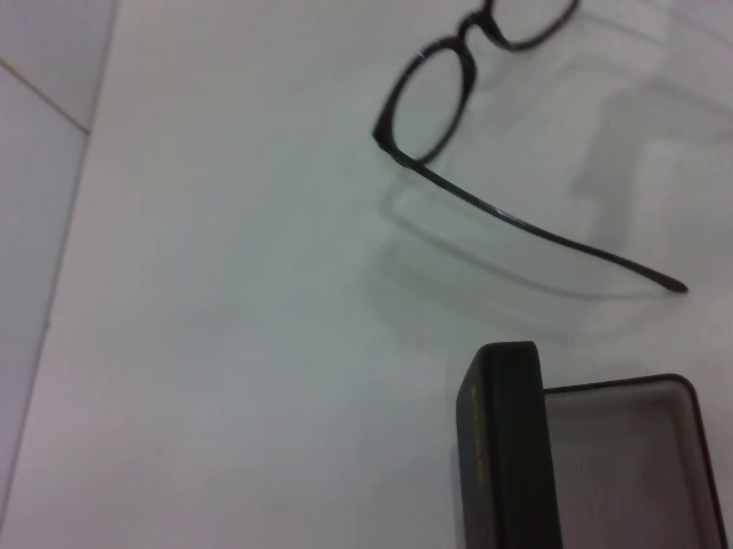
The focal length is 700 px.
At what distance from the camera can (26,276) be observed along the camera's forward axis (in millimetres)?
404

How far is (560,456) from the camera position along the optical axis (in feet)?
0.89

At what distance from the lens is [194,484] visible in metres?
0.33

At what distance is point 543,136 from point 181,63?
262mm

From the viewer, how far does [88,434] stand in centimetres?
36.9

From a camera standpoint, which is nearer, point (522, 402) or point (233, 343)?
point (522, 402)

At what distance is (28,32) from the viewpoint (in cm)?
43.5

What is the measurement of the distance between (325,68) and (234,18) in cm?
9.8

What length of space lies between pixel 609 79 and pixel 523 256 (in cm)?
10.0

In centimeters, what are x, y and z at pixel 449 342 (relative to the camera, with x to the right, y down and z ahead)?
(4.0, 2.9, 31.2)

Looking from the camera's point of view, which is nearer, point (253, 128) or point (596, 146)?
point (596, 146)

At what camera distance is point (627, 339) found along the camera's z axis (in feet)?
0.92

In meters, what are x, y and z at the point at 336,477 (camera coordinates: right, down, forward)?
(-0.010, 0.087, 0.306)

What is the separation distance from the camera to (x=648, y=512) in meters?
0.25

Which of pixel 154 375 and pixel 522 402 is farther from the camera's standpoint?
pixel 154 375

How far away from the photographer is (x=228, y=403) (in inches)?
13.55

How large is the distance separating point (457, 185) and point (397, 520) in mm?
161
